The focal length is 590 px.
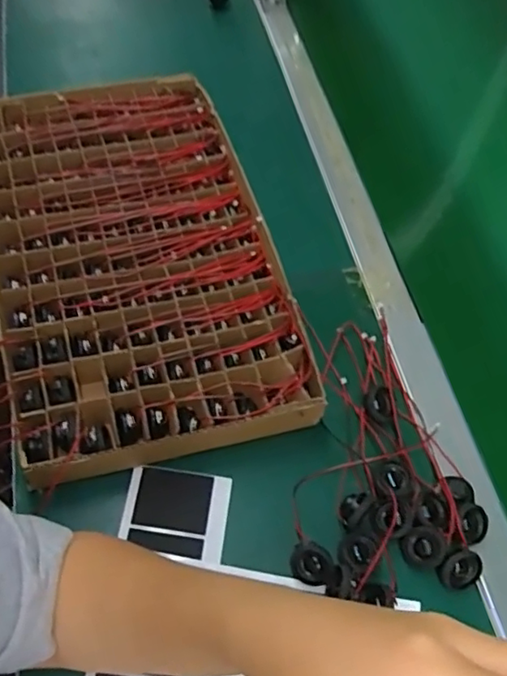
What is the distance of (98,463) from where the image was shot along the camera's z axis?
0.444 metres

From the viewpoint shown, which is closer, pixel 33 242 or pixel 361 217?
pixel 33 242

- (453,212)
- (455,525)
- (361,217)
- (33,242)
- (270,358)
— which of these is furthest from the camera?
(453,212)

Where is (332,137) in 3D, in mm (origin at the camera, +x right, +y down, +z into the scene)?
(93, -236, 759)

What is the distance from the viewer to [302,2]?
162.7 centimetres

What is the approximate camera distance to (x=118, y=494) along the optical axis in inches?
18.48

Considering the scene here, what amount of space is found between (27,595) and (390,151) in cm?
169.1

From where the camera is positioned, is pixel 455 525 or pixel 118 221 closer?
pixel 455 525

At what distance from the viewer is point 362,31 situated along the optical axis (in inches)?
64.38

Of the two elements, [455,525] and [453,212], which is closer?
[455,525]

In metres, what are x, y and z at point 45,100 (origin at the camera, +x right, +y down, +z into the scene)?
(-0.230, -0.256, 0.674)

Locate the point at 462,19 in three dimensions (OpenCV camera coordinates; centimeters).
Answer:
(49.6, -74.8, 157.4)

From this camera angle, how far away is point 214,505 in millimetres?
463

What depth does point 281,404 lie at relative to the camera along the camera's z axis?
1.539ft

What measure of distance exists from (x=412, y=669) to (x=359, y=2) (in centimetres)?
171.4

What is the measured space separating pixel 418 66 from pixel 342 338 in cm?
132.1

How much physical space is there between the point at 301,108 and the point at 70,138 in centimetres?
30.0

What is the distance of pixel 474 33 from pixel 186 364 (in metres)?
1.446

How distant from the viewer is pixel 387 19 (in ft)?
5.295

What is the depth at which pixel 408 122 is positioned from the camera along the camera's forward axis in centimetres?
172.9

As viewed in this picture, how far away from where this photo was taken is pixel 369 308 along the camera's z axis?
1.976 feet

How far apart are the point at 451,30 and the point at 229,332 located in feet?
4.584

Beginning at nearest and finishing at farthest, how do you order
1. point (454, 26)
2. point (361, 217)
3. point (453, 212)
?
point (361, 217) → point (453, 212) → point (454, 26)
